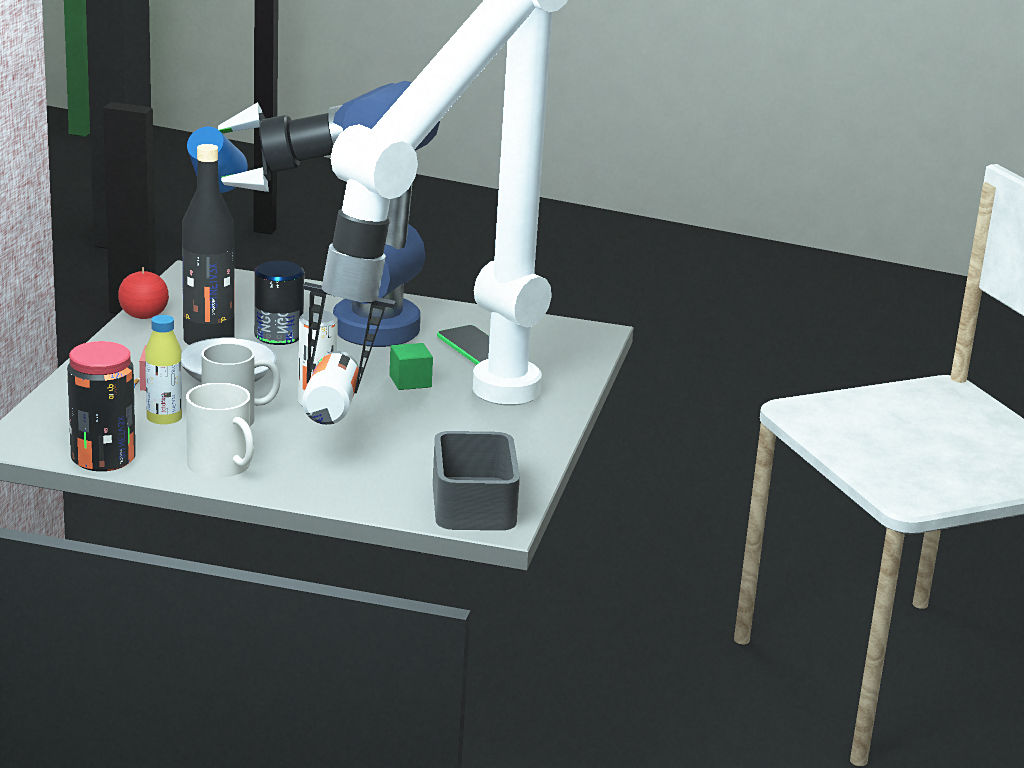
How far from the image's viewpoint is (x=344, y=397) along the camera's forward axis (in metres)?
2.537

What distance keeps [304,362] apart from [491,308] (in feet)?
0.900

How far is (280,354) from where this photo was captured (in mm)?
2940

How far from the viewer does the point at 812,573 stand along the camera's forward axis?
12.263ft

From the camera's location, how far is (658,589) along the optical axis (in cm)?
365.1

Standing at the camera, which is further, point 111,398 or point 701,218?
point 701,218

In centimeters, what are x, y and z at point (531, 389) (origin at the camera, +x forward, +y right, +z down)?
(282.8, 2.8, 0.8)

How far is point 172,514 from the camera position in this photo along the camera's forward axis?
379.9 centimetres

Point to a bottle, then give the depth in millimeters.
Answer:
[163, 373], 2677 millimeters

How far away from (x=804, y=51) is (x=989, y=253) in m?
1.904

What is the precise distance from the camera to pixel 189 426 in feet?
8.425

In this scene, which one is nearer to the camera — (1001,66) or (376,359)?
(376,359)

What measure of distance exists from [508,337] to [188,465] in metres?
0.498

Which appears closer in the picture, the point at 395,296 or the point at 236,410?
the point at 236,410

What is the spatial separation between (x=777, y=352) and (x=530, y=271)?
78.63 inches

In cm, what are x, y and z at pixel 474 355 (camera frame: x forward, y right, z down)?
(295.8, -5.6, -4.3)

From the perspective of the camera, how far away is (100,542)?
12.097 ft

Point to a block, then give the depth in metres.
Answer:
(411, 366), 2.841 metres

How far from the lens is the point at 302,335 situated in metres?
2.733
